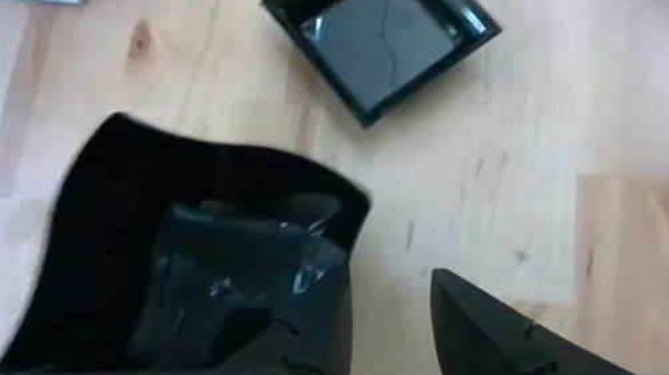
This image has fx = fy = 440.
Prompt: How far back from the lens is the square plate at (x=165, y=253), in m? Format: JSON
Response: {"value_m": 0.14}

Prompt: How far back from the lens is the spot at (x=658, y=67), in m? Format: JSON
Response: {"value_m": 0.16}

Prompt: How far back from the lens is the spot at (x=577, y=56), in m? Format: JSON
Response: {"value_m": 0.16}

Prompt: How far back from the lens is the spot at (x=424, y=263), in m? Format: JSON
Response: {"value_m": 0.15}

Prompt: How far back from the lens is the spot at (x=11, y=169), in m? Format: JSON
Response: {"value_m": 0.17}

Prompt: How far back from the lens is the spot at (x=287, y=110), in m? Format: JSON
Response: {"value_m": 0.16}

